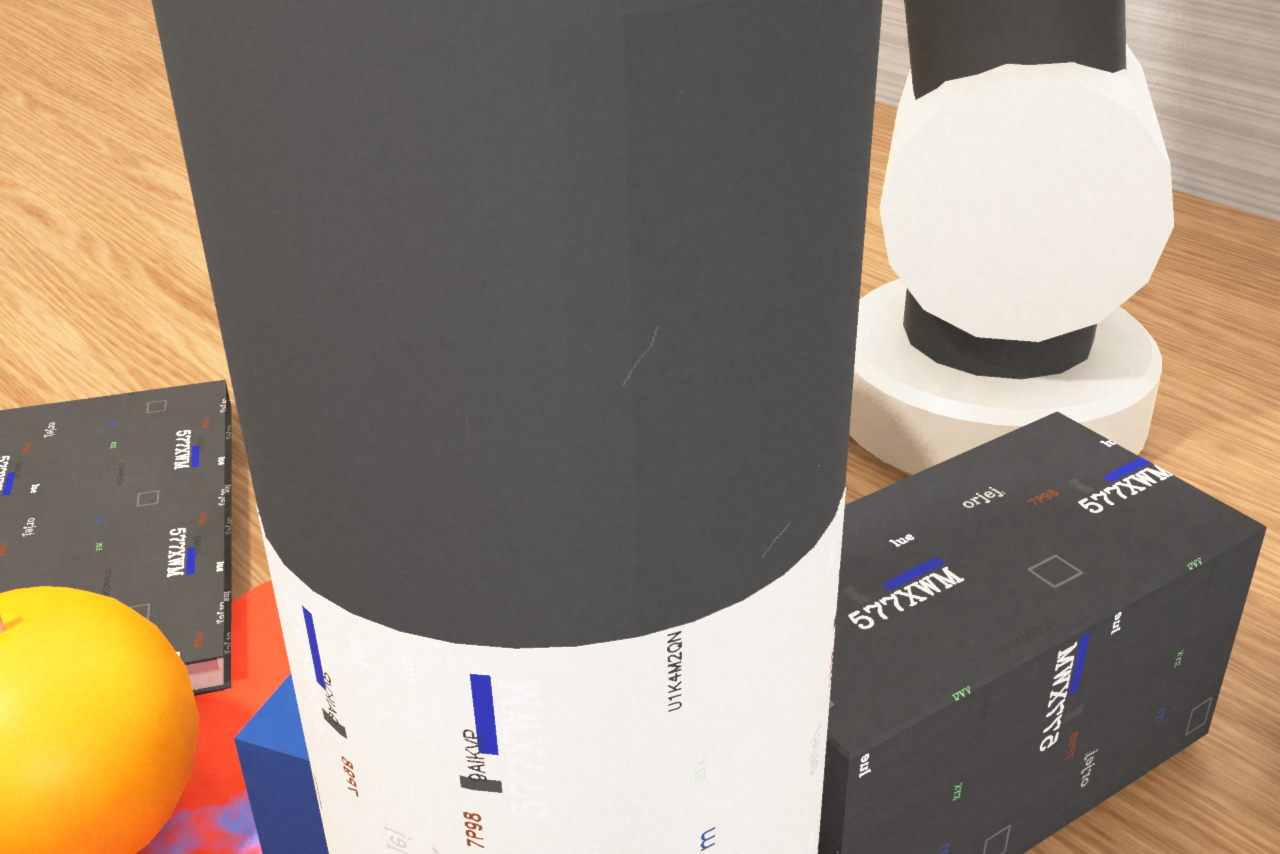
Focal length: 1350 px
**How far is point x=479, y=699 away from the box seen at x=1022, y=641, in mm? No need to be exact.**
158 millimeters

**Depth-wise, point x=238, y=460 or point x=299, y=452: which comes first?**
Point x=299, y=452

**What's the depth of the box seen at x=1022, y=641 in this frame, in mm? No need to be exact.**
292 millimeters

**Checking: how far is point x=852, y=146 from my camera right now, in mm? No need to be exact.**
157 millimeters

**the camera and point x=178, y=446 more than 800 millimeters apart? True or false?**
False

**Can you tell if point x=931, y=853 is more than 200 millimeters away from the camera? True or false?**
True

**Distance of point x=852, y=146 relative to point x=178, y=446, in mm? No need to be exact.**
368 millimeters

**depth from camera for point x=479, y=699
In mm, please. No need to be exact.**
173 millimeters

